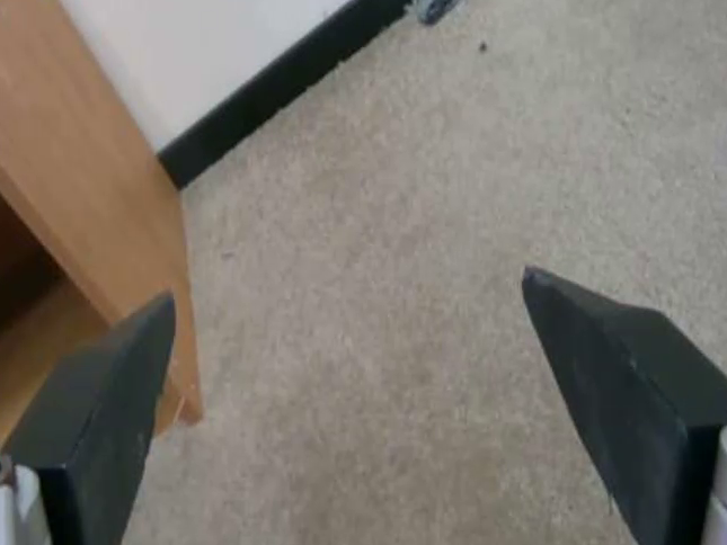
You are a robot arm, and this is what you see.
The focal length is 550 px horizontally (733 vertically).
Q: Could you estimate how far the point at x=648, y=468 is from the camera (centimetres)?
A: 10.5 centimeters.
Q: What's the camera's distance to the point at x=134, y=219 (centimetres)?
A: 57.1 centimeters.
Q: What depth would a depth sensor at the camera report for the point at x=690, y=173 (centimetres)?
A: 49.7 centimeters.
